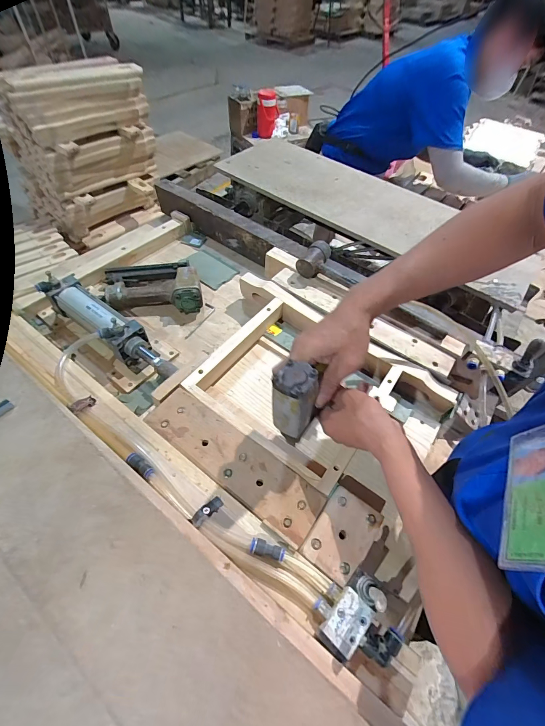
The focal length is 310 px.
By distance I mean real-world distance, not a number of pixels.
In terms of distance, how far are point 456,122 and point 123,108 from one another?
123.8cm

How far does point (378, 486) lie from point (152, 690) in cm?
36.5

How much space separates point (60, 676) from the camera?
0.807 feet

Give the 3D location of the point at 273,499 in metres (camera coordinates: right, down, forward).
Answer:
(0.001, 0.185, 0.414)

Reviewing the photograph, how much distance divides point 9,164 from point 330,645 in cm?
283.2

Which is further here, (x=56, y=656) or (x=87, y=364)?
(x=87, y=364)

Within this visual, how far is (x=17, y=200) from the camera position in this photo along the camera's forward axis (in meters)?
2.102

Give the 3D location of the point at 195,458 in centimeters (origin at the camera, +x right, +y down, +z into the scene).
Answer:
(-11.0, 13.7, 44.2)

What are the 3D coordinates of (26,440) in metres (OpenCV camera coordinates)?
(-0.278, 0.088, 0.355)

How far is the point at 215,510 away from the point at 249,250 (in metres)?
0.624

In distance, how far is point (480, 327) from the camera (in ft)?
2.292

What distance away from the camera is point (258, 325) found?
1.950 feet

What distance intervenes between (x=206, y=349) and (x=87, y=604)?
0.445m

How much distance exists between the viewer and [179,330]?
0.670 metres

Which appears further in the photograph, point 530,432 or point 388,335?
point 388,335

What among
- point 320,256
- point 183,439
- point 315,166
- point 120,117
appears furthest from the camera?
point 120,117

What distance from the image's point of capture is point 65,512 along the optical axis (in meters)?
0.314

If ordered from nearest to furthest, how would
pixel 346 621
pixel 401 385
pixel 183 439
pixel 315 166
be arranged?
pixel 346 621
pixel 183 439
pixel 401 385
pixel 315 166

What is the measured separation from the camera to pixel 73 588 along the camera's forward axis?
0.279 meters

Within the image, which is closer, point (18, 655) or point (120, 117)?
point (18, 655)

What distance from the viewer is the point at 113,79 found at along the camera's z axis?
3.913 ft

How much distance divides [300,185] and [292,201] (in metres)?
0.070

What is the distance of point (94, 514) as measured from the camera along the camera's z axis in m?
0.315
